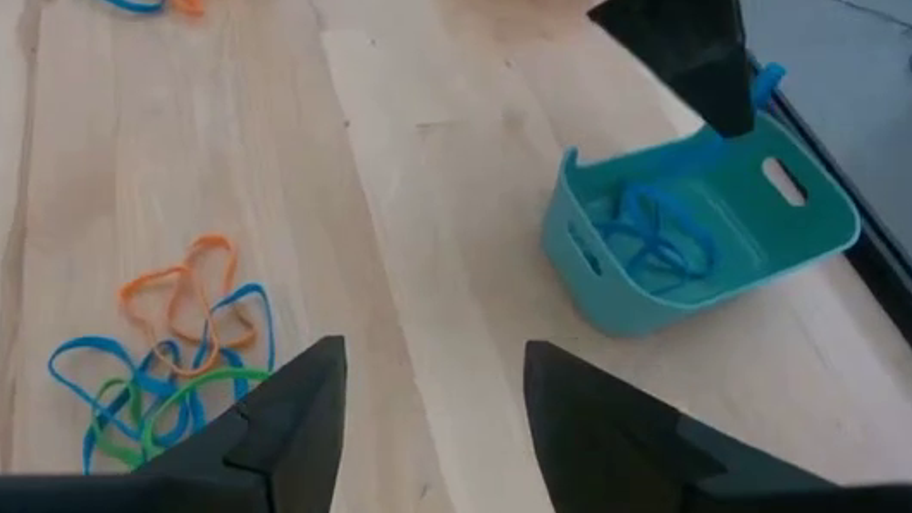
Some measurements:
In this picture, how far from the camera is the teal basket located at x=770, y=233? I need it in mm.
Looks like 336 millimeters.
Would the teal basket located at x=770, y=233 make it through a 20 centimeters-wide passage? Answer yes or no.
yes
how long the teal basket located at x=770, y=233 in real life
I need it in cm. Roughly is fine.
I'd put the teal basket located at x=770, y=233 at 16 centimeters.
